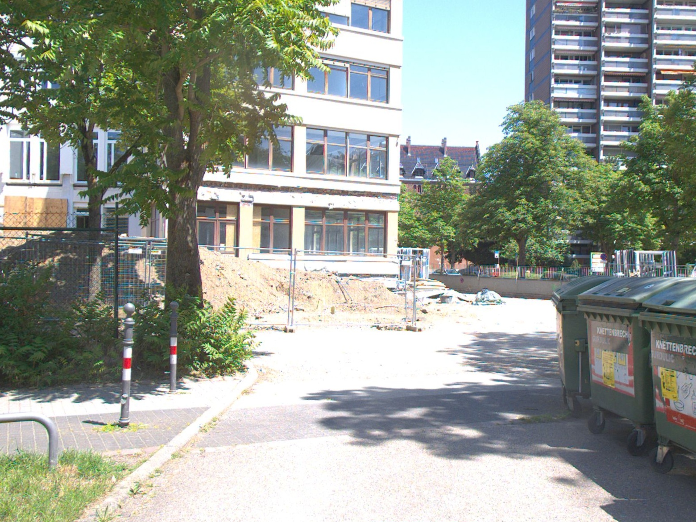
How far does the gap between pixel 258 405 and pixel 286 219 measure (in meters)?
31.4

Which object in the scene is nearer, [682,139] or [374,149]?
[682,139]

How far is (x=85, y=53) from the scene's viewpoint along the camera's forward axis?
884cm

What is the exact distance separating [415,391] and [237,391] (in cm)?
212

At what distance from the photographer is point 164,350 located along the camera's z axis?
30.7 ft

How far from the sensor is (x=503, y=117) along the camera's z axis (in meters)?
50.7

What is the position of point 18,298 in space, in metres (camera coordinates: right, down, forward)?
(-4.10, 0.45, 9.20)

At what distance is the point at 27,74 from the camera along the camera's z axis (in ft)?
29.2

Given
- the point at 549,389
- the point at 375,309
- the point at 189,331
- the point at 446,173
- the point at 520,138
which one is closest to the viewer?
the point at 549,389

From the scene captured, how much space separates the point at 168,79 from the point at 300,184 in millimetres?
28393

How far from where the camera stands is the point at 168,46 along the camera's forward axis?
24.9ft

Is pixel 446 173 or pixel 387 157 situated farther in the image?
pixel 446 173

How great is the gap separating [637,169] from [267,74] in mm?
36533

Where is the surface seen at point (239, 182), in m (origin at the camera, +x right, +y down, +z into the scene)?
(-5.59, -3.86, 37.50)

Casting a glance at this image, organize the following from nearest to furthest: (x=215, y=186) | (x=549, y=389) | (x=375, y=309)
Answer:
(x=549, y=389) → (x=375, y=309) → (x=215, y=186)

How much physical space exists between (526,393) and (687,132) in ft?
29.0

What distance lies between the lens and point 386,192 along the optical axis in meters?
41.3

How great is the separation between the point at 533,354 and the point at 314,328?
681 cm

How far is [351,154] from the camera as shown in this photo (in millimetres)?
46932

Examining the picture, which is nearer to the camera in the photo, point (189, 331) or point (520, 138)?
point (189, 331)

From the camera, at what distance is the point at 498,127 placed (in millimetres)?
51446

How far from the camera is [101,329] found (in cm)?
1016

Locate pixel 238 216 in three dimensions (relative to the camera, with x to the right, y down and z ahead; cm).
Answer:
(-565, -221, 3773)
